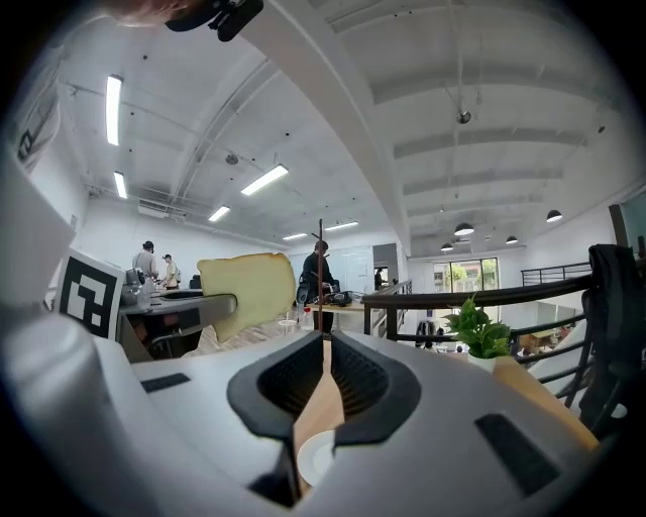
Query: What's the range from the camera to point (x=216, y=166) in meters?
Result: 2.79m
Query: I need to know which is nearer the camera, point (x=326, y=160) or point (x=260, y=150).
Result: Point (x=260, y=150)
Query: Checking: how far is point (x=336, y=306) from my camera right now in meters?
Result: 2.00m
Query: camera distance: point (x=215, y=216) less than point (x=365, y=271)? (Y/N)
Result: Y
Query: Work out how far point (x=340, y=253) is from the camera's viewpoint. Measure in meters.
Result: 6.25m
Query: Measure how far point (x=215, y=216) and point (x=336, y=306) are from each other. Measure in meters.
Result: 4.11m
